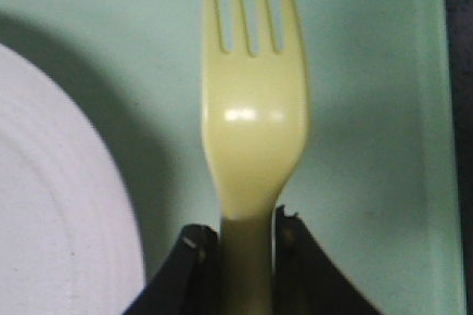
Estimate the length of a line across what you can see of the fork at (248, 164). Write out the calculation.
Actual size ≈ 1.9 cm
Edges: (208, 164), (295, 164)
Apparent size = 295 - 208 = 87 px
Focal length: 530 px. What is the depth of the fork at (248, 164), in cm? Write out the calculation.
Distance from the camera = focal length · actual size / apparent size = 530 · 1.9 / 87 = 11.6 cm
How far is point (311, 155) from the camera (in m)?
0.22
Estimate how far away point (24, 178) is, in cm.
23.2
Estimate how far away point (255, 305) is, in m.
0.11
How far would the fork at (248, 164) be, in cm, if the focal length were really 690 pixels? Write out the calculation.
Distance from the camera = focal length · actual size / apparent size = 690 · 1.9 / 87 = 15.1 cm
